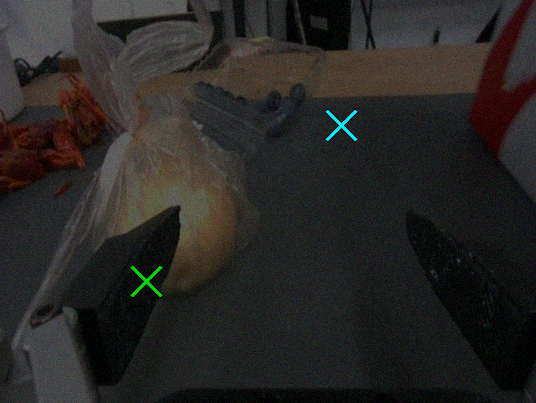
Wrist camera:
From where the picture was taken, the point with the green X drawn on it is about 9.2 cm away.
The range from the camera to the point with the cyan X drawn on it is 31.5 cm.
